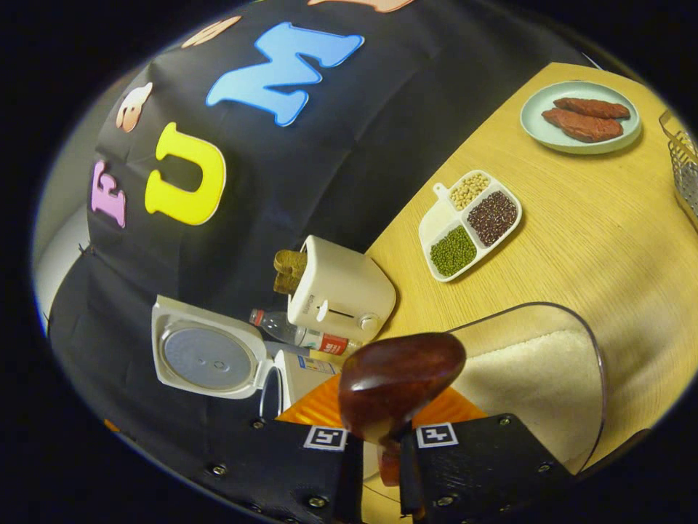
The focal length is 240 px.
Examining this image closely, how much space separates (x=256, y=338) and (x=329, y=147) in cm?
47.4

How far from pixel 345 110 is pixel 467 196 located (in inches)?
13.65

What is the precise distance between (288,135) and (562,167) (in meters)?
0.528

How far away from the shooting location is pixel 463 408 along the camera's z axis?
0.076 metres

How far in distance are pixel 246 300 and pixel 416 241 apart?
0.635m

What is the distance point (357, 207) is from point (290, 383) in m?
0.463

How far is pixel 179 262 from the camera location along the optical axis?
2.158ft

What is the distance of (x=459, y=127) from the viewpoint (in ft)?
1.335

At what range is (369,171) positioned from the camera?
50.9cm

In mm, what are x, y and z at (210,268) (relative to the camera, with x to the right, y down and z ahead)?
(-464, 20, 683)

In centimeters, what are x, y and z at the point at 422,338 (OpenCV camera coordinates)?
(2.1, 2.5, 6.3)

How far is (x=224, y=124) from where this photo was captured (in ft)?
1.394

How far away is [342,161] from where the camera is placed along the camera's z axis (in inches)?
19.52

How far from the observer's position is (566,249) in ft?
0.499

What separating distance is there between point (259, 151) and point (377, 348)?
57.9cm

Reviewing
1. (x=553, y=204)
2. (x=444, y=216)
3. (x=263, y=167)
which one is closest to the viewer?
(x=553, y=204)

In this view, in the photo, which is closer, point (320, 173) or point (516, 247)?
point (516, 247)

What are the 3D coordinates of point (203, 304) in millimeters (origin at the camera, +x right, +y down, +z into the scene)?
(-555, 175, 752)

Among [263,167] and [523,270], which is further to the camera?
[263,167]

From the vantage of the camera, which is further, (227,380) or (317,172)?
(317,172)

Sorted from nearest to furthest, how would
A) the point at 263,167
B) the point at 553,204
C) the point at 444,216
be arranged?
the point at 553,204 → the point at 444,216 → the point at 263,167

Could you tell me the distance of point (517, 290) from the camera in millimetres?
193

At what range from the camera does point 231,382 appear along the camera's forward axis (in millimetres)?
386
